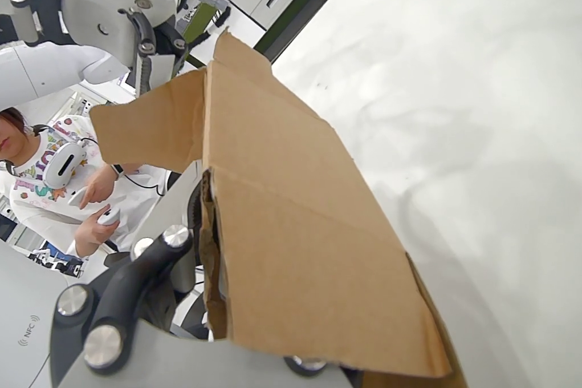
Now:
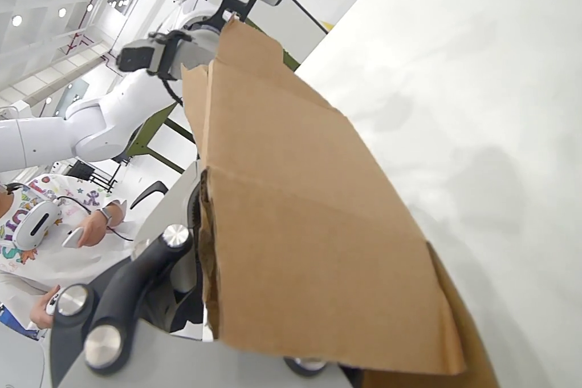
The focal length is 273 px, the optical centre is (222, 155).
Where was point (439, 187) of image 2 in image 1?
[497, 147]
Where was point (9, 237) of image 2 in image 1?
[39, 177]
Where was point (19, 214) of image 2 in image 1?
[46, 155]
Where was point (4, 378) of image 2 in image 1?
[29, 309]
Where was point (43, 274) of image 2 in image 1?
[73, 210]
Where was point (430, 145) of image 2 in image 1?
[493, 93]
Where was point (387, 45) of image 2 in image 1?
out of view
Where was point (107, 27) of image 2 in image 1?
out of view
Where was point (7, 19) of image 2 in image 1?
out of view
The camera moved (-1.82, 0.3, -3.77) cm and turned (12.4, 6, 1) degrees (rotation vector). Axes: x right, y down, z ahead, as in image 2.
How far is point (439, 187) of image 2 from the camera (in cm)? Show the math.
Match in image 1: (497, 147)
Lens distortion: too large to triangulate
Depth: about 22.9 cm
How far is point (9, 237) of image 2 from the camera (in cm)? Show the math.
Match in image 1: (39, 177)
Lens distortion: too large to triangulate
Depth: about 73.4 cm
